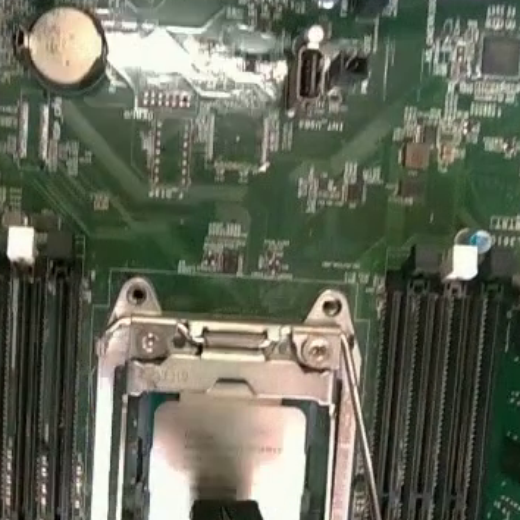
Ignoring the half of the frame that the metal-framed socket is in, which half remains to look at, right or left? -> right
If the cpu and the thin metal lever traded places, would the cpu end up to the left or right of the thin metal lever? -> right
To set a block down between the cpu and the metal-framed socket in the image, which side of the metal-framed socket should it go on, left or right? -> right
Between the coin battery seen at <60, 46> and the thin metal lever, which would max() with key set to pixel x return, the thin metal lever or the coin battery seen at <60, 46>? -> the thin metal lever
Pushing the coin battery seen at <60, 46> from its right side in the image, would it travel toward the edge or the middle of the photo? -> the edge
